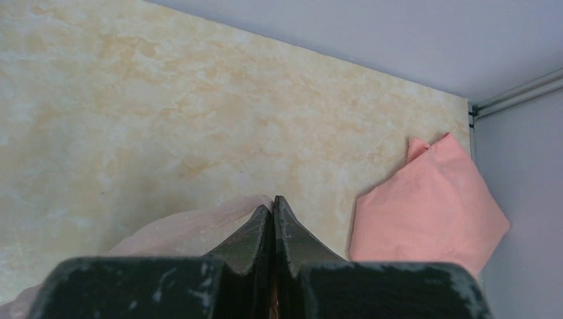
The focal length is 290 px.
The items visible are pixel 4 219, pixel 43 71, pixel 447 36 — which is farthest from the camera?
pixel 447 36

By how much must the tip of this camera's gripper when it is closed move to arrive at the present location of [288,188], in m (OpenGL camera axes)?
(0.015, -0.022, -0.307)

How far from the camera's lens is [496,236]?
550 millimetres

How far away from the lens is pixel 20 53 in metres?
0.379

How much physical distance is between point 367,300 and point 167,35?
503 mm

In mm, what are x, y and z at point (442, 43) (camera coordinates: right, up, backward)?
(272, 199, -480)

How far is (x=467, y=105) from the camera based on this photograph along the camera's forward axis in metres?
0.621

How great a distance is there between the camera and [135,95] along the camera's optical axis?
41.4 centimetres

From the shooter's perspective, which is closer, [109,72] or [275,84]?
[109,72]

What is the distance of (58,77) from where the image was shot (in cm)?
38.7

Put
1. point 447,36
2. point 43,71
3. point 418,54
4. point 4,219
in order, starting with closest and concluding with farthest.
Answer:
point 4,219, point 43,71, point 447,36, point 418,54

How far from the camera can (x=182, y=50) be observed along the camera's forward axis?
44.9 cm

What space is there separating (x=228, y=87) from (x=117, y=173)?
206 mm

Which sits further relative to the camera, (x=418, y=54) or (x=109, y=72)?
(x=418, y=54)

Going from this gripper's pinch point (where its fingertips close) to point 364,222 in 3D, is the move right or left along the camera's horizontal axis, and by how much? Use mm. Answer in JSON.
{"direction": "right", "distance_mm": 139}

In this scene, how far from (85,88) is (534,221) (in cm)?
78.3

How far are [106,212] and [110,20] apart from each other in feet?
0.926

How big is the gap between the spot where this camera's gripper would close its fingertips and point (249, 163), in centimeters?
30.0

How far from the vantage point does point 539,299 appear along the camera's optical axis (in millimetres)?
501

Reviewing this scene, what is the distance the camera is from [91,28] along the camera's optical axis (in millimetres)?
414

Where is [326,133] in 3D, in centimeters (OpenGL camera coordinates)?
(7.7, 4.9, -49.7)

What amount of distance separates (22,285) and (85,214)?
0.098 m

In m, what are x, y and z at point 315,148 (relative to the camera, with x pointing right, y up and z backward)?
(0.056, 0.022, -0.485)

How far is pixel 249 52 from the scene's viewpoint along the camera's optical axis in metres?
0.484

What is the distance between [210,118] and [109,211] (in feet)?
0.617

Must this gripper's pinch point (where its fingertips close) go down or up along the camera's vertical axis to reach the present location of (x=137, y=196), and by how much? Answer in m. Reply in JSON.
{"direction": "down", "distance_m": 0.027}
